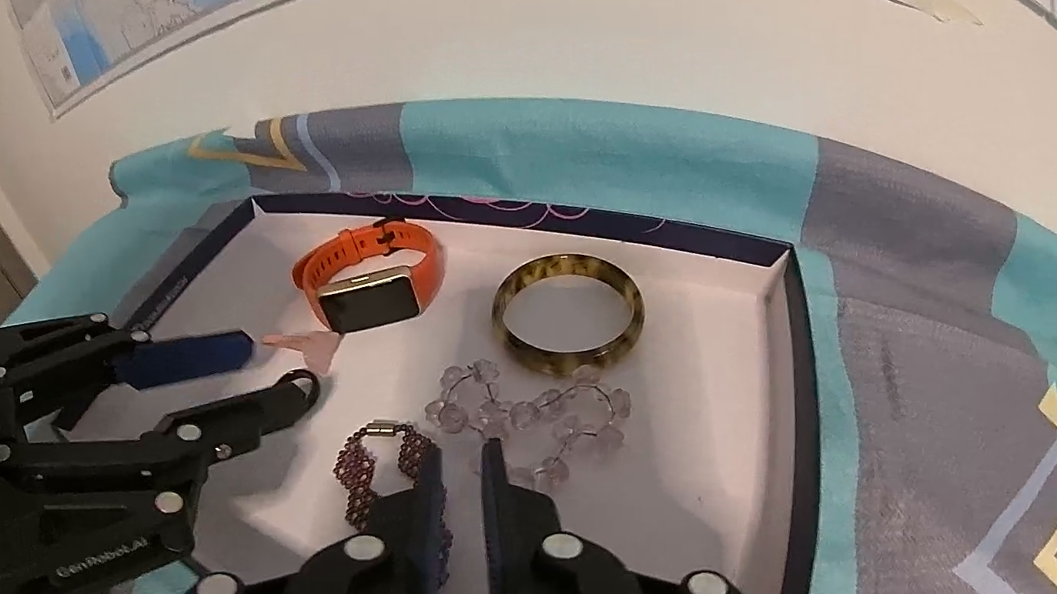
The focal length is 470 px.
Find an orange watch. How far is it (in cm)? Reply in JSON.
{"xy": [354, 304], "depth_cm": 19.7}
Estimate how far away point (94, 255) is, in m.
0.357
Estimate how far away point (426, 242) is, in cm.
22.3
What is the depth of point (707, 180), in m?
0.223
